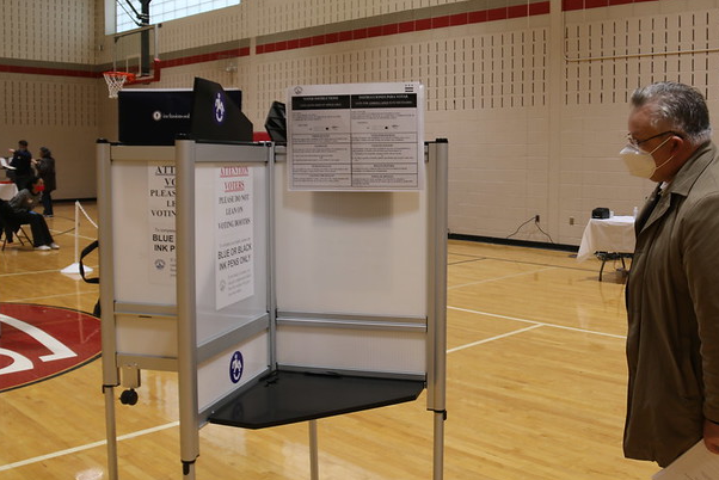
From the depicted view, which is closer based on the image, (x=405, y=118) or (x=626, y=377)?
(x=405, y=118)

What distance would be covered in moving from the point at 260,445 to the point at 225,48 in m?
14.1

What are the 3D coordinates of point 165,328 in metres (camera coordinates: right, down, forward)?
(-0.61, 0.28, 2.47)

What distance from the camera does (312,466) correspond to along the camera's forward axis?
327cm

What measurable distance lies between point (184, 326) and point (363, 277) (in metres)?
0.68

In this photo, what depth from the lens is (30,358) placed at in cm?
562

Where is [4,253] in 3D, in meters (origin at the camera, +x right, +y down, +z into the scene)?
(-5.12, 0.19, 11.36)

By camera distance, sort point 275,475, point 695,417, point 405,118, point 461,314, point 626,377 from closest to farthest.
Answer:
point 695,417 → point 405,118 → point 275,475 → point 626,377 → point 461,314

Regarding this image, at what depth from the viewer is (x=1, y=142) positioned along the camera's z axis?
1958 cm

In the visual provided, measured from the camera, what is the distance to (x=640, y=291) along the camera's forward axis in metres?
2.03

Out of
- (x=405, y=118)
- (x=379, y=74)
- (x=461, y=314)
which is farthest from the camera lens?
(x=379, y=74)

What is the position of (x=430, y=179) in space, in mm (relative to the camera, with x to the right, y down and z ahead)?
(221, -188, 2389)

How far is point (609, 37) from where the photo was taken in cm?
1051

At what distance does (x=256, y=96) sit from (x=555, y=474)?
13.6 metres

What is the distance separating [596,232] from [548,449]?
5.08m

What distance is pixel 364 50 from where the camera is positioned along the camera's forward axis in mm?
13745

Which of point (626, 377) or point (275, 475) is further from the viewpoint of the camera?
point (626, 377)

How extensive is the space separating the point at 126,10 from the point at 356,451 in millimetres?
17860

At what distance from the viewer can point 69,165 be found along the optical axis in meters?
20.7

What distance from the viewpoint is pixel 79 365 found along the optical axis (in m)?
5.42

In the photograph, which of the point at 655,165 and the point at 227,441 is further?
the point at 227,441

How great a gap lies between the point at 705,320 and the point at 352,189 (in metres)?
1.10

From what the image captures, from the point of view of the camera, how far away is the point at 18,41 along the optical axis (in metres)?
19.6
